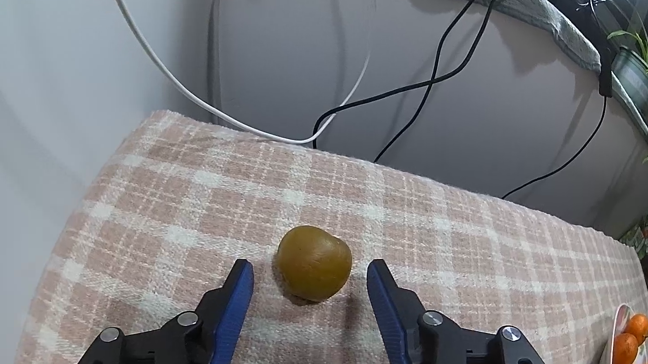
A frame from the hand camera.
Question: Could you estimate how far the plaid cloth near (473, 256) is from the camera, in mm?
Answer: Approx. 154 mm

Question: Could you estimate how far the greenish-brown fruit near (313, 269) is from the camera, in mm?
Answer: Approx. 107 mm

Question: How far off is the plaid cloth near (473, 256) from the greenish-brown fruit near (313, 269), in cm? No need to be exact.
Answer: Approx. 12 cm

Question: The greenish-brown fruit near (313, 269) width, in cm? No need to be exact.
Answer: Approx. 3 cm

